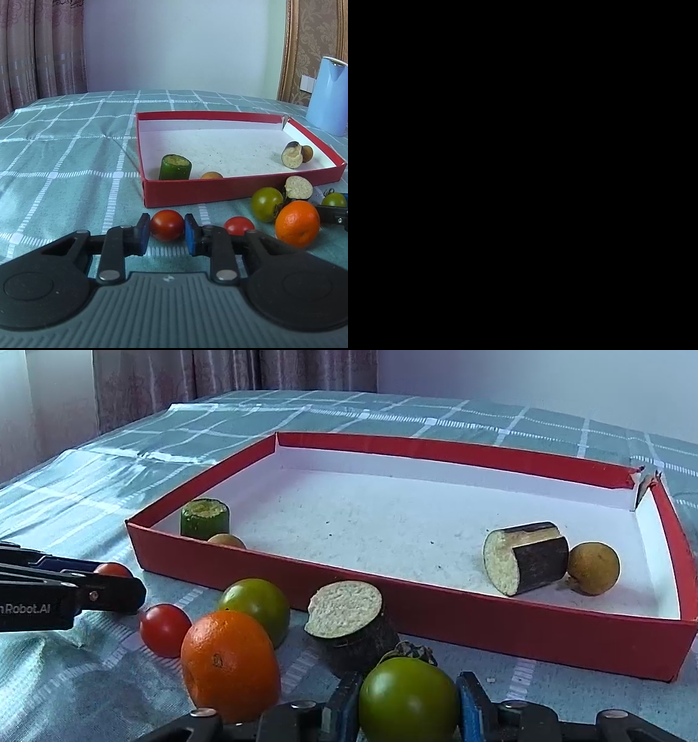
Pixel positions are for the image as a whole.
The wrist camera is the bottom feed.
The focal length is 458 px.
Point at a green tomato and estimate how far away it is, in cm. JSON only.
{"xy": [408, 707], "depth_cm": 12.1}
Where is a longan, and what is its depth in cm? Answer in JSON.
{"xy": [593, 559], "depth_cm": 22.2}
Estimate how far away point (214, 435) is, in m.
0.511
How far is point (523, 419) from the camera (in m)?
0.563
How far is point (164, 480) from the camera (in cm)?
39.0
